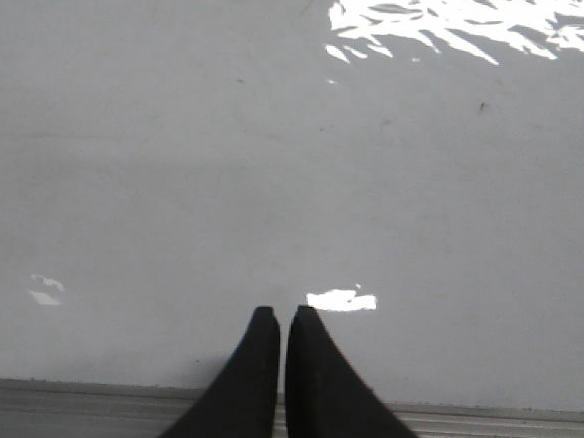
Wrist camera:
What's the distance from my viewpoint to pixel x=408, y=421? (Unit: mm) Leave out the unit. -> 145
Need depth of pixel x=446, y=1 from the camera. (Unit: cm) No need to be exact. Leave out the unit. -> 16
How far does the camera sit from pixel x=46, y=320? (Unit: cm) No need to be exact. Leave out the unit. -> 15
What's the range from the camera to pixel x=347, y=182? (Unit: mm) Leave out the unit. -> 151
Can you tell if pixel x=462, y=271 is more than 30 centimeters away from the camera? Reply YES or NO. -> NO
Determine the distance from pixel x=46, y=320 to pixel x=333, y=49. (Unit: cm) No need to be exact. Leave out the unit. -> 12
